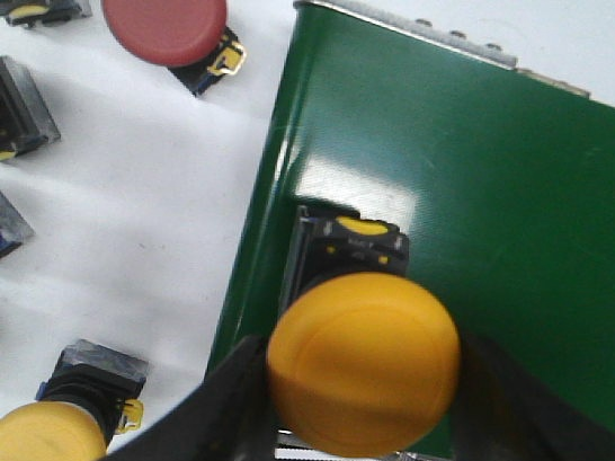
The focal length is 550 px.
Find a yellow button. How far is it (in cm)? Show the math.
Location: (364, 352)
Endpoints: (268, 364), (458, 364)
Size in pixels = 458 - 268 = 190 px
Actual size ≈ 4.0 cm
Depth = focal length · actual size / size in pixels = 550 · 4.0 / 190 = 11.6 cm
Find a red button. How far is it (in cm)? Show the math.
Location: (169, 33)
Endpoints: (113, 33), (222, 33)
Size in pixels = 222 - 113 = 109 px
Actual size ≈ 3.4 cm
Depth = focal length · actual size / size in pixels = 550 · 3.4 / 109 = 17.2 cm
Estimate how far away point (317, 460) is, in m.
0.22
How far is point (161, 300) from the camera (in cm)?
26.1
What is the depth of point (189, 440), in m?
0.08
